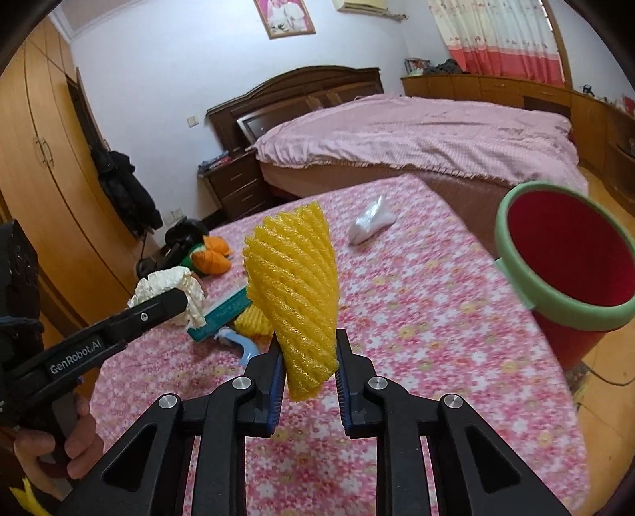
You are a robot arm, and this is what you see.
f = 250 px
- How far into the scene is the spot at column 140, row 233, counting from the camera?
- About 1.394 metres
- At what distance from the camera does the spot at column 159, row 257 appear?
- About 1.735 metres
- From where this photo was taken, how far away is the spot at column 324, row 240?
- About 0.120 metres
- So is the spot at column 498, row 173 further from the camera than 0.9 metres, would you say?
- No
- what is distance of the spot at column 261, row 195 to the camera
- About 1.882 metres
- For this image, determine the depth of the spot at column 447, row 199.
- About 0.697 metres
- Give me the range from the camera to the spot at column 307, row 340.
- About 0.091 metres
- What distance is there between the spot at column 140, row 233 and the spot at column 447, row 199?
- About 1.781 metres
